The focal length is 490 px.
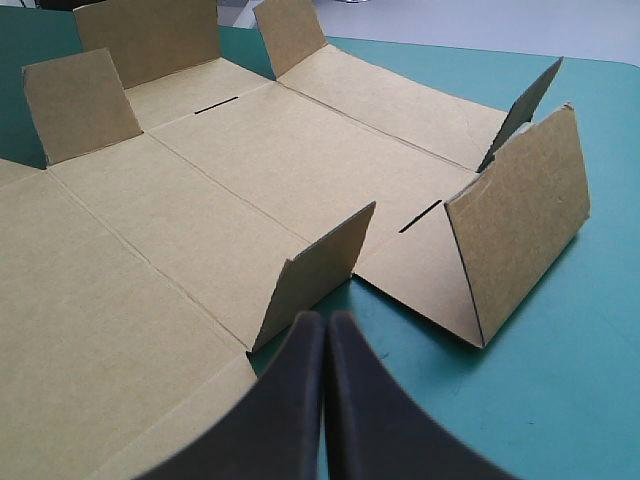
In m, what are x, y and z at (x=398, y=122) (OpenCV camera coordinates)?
(0.086, -0.102, 0.533)

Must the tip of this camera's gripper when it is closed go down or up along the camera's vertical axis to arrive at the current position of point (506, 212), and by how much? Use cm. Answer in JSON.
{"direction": "up", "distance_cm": 3.5}

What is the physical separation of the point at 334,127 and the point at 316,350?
0.44 metres

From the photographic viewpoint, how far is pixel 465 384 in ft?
0.97

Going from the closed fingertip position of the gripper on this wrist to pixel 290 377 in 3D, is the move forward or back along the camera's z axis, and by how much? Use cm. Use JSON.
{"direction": "back", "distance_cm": 3.5}

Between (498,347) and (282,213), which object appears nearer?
(498,347)

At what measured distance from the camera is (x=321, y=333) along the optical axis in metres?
0.10

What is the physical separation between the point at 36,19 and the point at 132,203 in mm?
481

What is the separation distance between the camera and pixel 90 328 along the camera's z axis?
313mm

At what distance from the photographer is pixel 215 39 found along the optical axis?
61.5 cm

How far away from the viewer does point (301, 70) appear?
2.040 ft

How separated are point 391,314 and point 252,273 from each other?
10.2cm

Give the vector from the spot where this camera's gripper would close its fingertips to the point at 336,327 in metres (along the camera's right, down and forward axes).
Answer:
(0.003, -0.008, -0.015)

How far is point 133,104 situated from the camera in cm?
54.0

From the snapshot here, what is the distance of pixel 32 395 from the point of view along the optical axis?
0.28 metres

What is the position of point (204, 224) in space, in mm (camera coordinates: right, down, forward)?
(-91, 6, 393)

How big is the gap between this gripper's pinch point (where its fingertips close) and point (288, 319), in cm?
19.4

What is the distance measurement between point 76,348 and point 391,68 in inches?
19.82

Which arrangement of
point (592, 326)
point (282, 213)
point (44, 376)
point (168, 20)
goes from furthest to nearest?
point (168, 20) > point (282, 213) > point (592, 326) > point (44, 376)

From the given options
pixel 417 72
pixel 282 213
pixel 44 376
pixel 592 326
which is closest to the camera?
pixel 44 376

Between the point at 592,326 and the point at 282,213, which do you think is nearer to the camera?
the point at 592,326

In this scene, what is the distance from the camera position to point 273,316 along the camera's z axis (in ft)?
0.96

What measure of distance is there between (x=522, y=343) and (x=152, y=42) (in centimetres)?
48.2

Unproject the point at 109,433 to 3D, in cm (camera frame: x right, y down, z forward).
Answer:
(-11.0, 11.4, 26.3)

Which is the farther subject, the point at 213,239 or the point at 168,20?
the point at 168,20

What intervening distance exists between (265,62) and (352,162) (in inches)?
9.78

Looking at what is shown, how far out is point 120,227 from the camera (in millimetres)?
387
